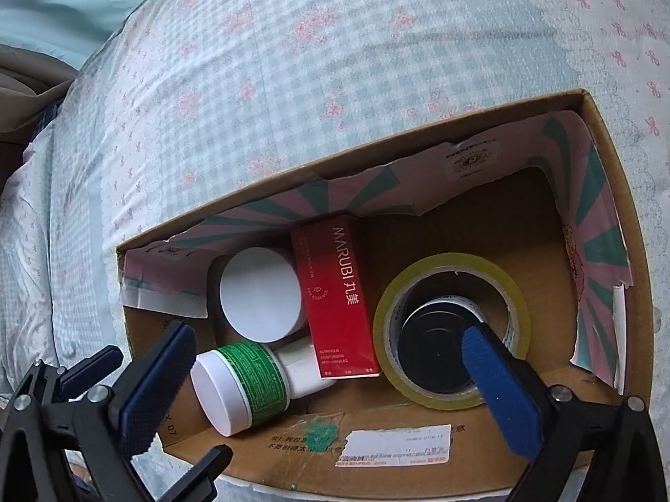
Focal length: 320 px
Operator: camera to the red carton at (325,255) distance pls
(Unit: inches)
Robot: 7.8 in
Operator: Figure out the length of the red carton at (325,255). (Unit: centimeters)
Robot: 10.2 cm
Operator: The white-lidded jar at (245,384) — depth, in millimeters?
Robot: 197 mm
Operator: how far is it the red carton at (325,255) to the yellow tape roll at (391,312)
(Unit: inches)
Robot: 2.1 in
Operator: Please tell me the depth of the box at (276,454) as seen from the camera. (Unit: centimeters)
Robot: 17.0 cm
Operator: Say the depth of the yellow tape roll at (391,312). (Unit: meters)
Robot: 0.179 m
